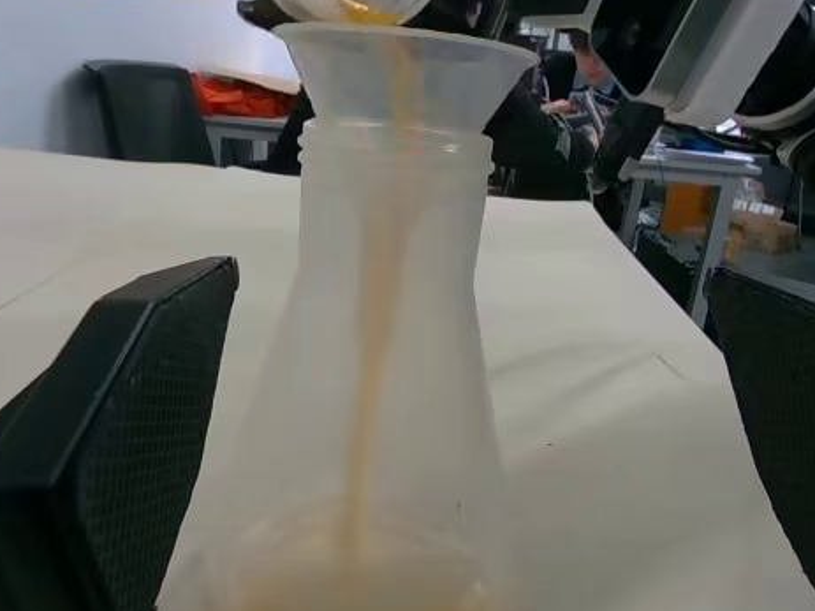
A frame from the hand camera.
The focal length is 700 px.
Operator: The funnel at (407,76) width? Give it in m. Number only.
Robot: 0.018
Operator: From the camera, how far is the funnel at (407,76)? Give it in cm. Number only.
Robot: 13.0
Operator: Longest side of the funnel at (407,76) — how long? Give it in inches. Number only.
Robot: 1.7
